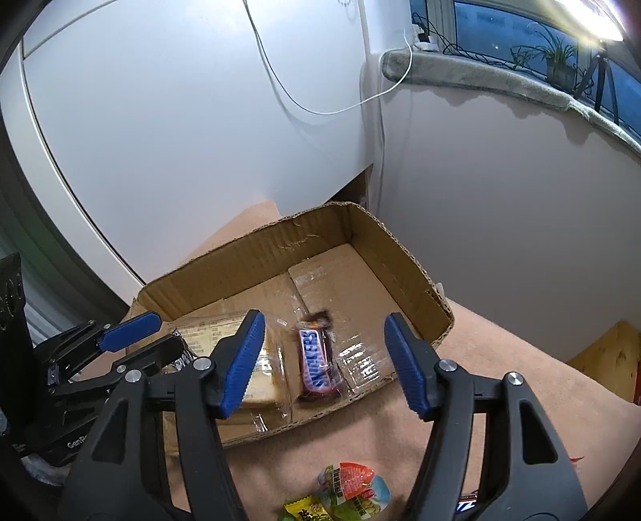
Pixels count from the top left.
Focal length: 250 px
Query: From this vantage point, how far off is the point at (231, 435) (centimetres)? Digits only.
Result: 15.9
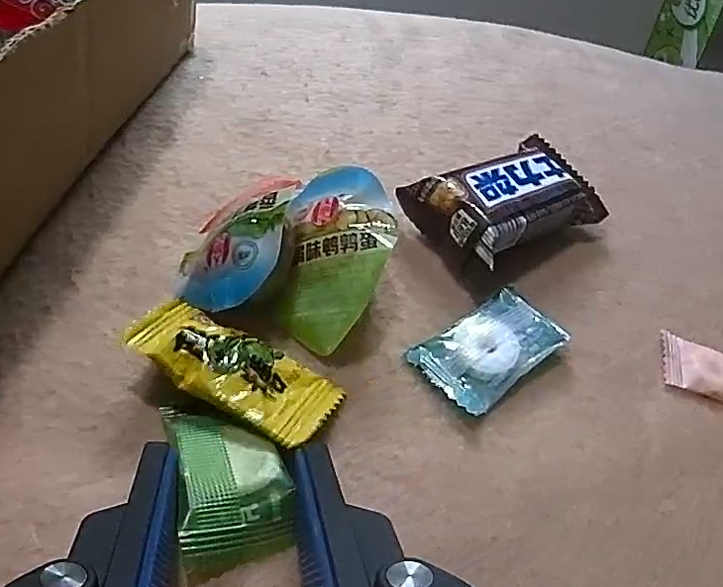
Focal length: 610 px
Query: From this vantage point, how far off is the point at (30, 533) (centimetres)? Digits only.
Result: 10.2
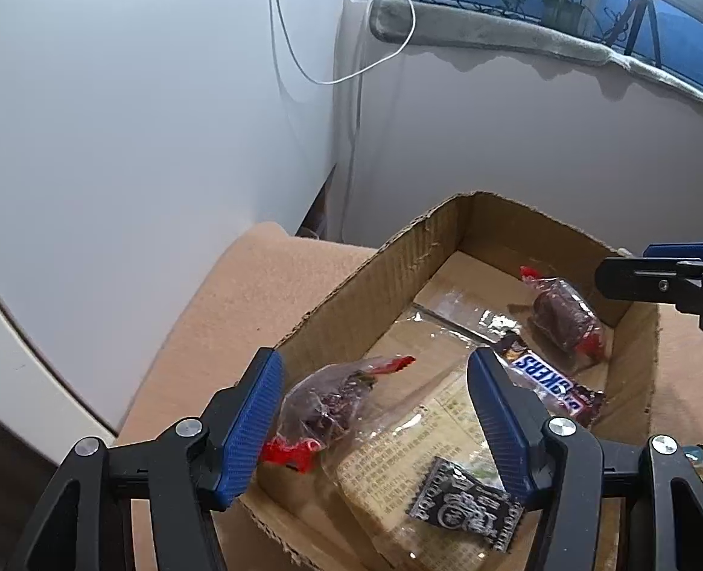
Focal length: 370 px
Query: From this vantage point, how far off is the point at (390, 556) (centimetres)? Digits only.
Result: 12.4
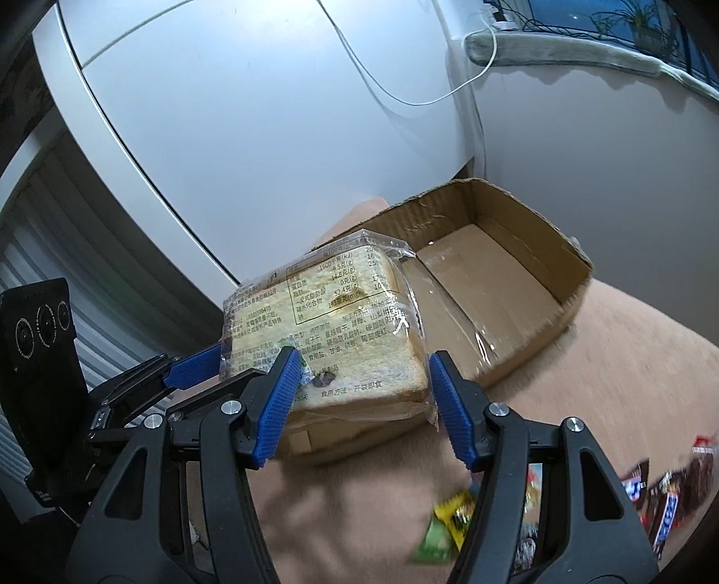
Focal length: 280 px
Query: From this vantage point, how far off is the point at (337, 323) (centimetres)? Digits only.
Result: 11.9
